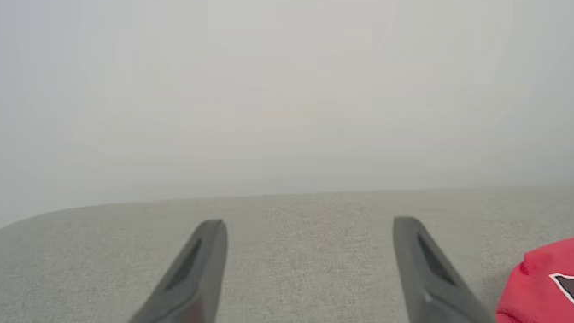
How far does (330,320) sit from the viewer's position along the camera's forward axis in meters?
0.31

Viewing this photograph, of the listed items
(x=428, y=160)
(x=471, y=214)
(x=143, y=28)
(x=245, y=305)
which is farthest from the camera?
(x=428, y=160)

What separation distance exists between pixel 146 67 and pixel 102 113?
3.50 inches

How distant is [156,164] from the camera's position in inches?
24.55

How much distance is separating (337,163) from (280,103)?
0.14 m

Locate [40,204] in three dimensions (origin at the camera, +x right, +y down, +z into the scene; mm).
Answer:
(-364, 64, 636)

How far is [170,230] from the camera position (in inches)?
16.92

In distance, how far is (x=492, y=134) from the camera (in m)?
0.69

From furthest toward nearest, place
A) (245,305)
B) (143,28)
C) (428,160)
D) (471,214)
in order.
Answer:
1. (428,160)
2. (143,28)
3. (471,214)
4. (245,305)

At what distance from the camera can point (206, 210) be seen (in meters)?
0.46

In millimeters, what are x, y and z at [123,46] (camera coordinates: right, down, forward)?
(-206, -145, 539)

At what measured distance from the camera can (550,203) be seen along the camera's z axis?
0.44 meters

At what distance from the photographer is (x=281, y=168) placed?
654 mm

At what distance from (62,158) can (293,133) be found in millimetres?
326

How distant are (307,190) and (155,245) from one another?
0.31 meters

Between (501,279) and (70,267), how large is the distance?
38.1 cm

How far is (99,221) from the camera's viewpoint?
46.2 cm

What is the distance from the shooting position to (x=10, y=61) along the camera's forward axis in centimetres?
52.9

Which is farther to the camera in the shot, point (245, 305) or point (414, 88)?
point (414, 88)

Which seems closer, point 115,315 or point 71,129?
point 115,315

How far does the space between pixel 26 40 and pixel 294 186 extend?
40.8 centimetres

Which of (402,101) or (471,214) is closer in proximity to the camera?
(471,214)

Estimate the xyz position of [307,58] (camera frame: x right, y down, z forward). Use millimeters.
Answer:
(29, -143, 579)
